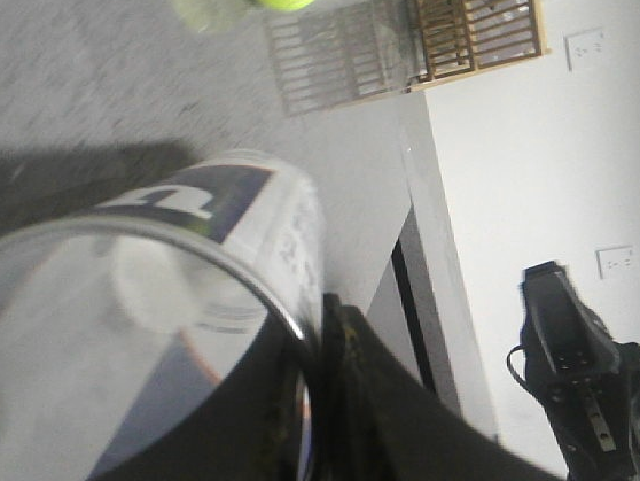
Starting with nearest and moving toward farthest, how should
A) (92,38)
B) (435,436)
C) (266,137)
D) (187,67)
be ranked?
(435,436), (92,38), (187,67), (266,137)

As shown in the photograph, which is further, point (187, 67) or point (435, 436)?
point (187, 67)

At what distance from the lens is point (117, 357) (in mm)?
171

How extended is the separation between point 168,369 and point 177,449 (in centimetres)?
11.4

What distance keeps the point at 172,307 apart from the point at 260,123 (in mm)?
242

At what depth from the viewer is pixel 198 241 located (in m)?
0.103

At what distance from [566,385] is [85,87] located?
0.329 m

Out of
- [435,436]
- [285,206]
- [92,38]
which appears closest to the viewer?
[435,436]

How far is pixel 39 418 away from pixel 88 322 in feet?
0.098

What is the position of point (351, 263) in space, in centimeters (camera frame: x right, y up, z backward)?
(3.3, -2.4, -58.5)

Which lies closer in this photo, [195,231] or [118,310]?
[195,231]

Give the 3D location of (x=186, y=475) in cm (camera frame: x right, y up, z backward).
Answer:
(-1.5, -2.6, -6.3)

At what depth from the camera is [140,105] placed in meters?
0.269

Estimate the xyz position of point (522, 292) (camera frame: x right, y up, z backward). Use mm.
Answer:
(128, -33, -363)

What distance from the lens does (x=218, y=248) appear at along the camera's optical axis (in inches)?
4.05

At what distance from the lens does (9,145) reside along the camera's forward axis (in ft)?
0.635

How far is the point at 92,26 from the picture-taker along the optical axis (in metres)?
0.241

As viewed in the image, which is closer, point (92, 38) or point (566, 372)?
point (92, 38)

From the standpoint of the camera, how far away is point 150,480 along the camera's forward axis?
0.202ft

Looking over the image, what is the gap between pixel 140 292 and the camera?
188 mm

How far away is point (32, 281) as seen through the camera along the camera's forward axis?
0.144 meters

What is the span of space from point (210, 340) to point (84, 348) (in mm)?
42

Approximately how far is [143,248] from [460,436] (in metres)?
0.143
